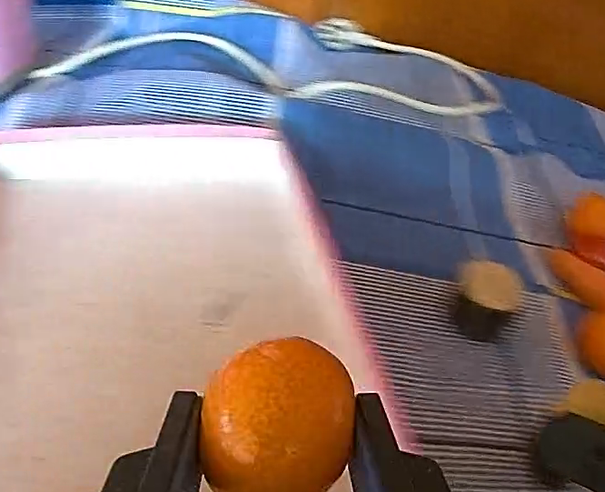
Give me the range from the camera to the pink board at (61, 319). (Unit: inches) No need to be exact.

I'd say 9 inches.

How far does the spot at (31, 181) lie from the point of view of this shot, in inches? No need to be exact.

Looks like 11 inches.

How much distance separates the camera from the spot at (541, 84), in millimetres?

The camera is 564 millimetres from the spot at (541, 84).

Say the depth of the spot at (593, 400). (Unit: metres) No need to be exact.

Somewhere near 0.16 metres.

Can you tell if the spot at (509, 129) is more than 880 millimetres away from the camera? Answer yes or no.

no

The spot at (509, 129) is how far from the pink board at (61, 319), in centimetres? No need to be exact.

It comes to 38 centimetres.

